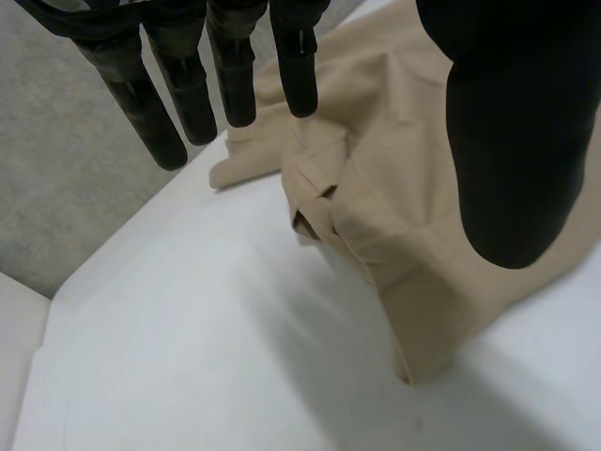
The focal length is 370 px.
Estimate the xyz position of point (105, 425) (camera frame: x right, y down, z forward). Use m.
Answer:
(-0.158, 0.159, 0.294)

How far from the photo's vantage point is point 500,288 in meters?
0.172

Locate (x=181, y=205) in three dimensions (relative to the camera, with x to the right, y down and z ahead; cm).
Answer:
(-17.2, -3.4, 52.9)

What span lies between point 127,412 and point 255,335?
129 millimetres

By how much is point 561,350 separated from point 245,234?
0.887 feet

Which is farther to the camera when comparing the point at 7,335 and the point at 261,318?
the point at 7,335

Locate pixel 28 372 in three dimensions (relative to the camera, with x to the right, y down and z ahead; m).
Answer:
(-0.333, 0.176, 0.446)

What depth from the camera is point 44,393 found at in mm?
389

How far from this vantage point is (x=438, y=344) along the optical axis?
17.3 centimetres

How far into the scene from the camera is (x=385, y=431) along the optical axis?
174 millimetres

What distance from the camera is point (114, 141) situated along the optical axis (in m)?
0.593

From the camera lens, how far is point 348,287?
9.59 inches

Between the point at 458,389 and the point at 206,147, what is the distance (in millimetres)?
581

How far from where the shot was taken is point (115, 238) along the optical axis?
61.7 centimetres

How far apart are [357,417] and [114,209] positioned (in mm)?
577

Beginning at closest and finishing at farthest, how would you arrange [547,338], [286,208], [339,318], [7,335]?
[547,338]
[339,318]
[286,208]
[7,335]

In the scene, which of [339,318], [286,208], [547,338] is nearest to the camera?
[547,338]

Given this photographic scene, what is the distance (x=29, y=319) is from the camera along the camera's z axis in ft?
1.715

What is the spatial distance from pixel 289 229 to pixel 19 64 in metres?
0.479

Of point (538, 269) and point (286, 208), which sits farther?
point (286, 208)

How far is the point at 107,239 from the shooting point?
24.97 inches

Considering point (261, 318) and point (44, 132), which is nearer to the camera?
point (261, 318)

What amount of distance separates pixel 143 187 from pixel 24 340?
28.3 centimetres
